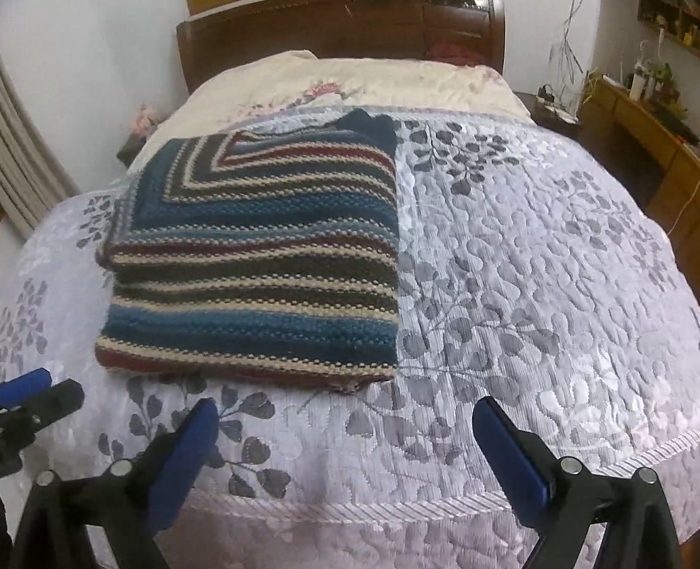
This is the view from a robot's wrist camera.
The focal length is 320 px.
Operator: Depth reading at the cream floral quilt at x=356, y=81?
Robot: ~111.3 cm
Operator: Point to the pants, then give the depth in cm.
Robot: can't see any pants
